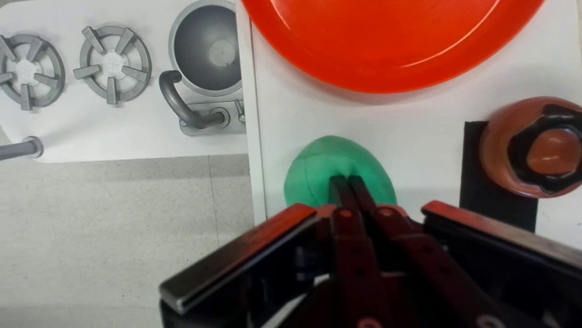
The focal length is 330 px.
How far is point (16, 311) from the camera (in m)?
1.270
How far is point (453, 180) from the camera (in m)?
0.219
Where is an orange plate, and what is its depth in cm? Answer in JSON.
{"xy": [374, 46], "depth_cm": 20.4}
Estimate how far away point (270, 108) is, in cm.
22.4
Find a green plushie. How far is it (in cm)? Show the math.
Position in the image: (332, 157)
Endpoints: (287, 172), (383, 169)
Size in pixels = √((383 − 287)² + (172 − 169)²) = 96 px
True size ≈ 5.1 cm
Depth = focal length × true size / size in pixels = 330 × 5.1 / 96 = 17.5 cm
